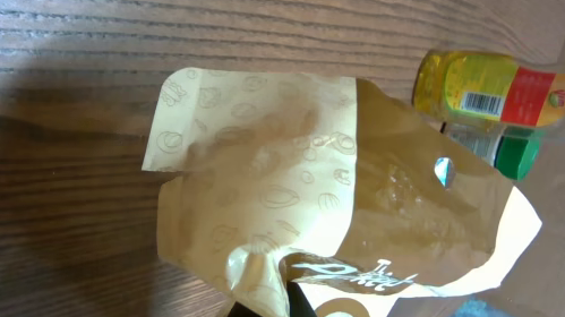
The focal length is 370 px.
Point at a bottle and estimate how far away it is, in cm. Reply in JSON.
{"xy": [489, 93], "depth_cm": 29.4}
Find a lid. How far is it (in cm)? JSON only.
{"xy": [518, 152], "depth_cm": 36.2}
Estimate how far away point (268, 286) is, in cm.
7.4
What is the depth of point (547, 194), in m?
0.721
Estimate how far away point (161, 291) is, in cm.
20.5
